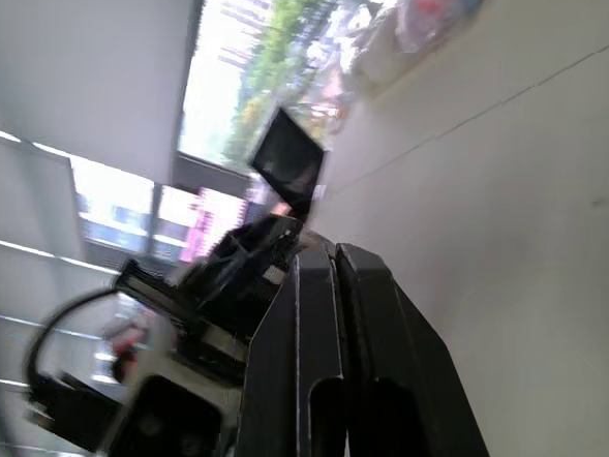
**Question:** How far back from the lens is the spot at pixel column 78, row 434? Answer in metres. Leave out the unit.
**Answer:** 0.148

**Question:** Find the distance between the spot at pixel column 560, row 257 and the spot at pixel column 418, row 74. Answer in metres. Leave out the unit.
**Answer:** 0.258

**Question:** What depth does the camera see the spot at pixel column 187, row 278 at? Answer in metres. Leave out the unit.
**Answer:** 0.170

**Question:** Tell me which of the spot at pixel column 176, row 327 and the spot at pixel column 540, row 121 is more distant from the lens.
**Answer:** spot at pixel column 540, row 121

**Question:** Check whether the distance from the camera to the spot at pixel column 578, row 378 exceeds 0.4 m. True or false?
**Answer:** False.

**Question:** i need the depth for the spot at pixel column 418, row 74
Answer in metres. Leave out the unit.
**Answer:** 0.393

